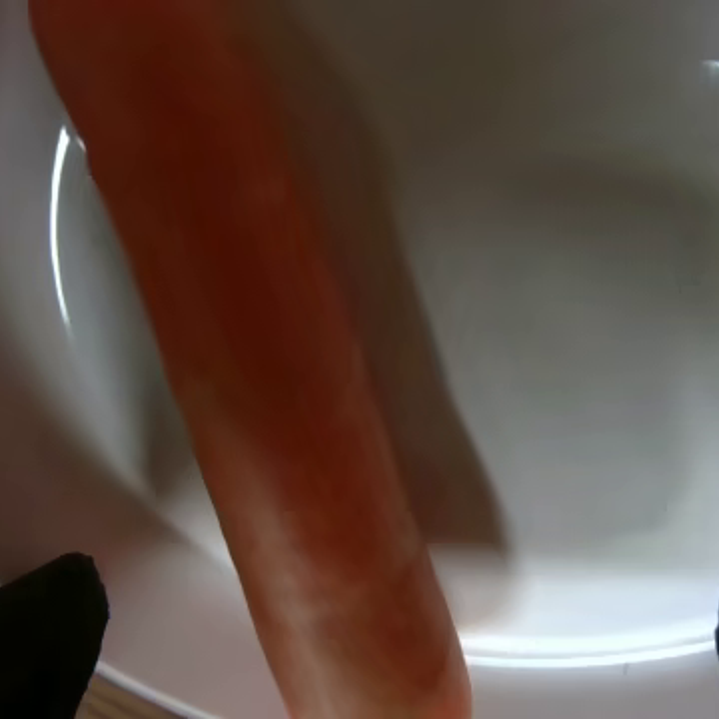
what's the side-to-side gap from the fingers to the carrot
[inches] Just the number. Use signs: + is right. -> -1.0
